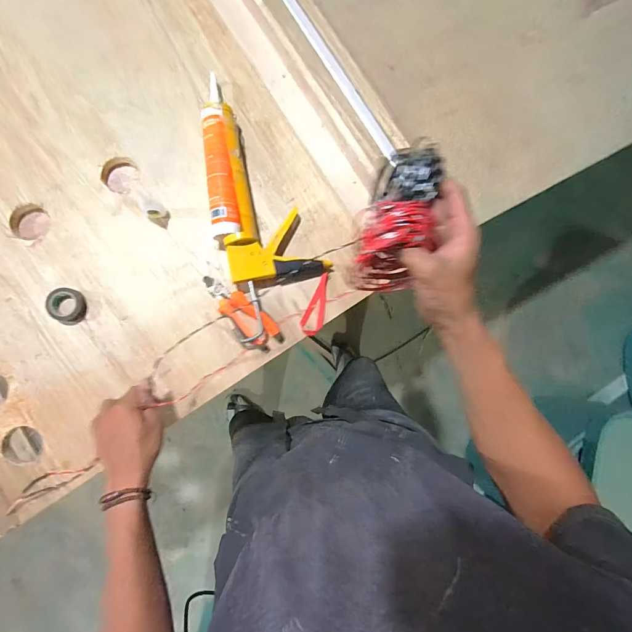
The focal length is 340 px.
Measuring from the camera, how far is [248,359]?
58.3 cm

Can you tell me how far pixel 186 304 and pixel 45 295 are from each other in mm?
219

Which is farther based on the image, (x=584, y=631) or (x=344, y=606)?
(x=344, y=606)

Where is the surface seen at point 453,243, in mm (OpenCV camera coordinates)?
(128, -68, 317)

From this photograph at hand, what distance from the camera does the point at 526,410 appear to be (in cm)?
32.8

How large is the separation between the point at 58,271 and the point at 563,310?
1958 mm

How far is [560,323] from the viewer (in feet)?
5.49

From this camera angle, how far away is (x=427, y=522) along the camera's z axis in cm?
25.2

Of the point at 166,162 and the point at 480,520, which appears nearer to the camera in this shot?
the point at 480,520

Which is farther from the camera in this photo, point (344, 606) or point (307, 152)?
point (307, 152)

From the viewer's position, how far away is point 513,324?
1.64 m

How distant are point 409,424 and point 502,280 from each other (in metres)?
1.41

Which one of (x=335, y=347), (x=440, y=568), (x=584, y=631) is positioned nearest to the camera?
(x=584, y=631)

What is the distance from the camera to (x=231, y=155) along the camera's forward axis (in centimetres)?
55.2

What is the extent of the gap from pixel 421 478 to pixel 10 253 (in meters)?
0.69

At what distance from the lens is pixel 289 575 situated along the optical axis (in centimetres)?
26.2

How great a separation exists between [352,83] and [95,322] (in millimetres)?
633

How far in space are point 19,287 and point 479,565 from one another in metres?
0.71

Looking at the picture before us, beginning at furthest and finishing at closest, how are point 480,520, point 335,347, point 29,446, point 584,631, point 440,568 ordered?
point 335,347
point 29,446
point 480,520
point 440,568
point 584,631

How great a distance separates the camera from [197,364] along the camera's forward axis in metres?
0.57

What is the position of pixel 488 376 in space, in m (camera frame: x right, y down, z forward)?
(0.169, 0.059, 0.334)

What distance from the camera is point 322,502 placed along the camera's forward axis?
336 mm

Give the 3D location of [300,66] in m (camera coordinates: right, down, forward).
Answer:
(-0.028, -0.437, 0.597)
